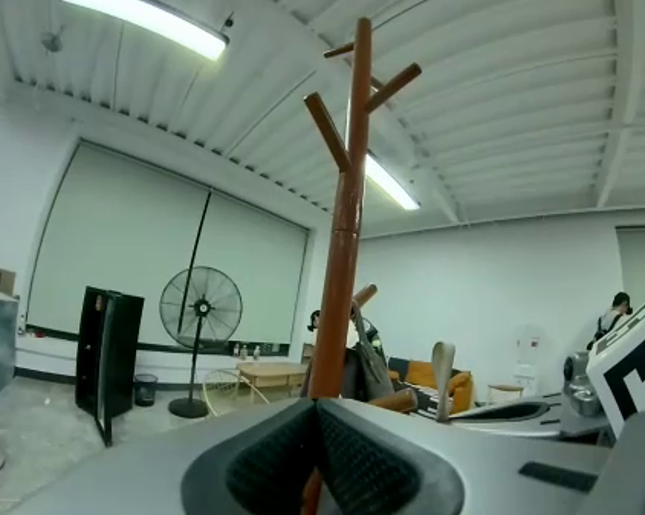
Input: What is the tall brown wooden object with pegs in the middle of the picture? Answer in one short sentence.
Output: It is a wooden coat rack.
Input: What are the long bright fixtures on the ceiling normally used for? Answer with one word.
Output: Lighting
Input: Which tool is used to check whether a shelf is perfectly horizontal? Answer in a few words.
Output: A spirit level
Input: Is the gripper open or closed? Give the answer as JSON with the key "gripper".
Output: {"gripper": "closed"}
Input: How far away from the viewer does the coat rack pole seen at (346, 251) sit (cm)? Just the number.
Output: 28
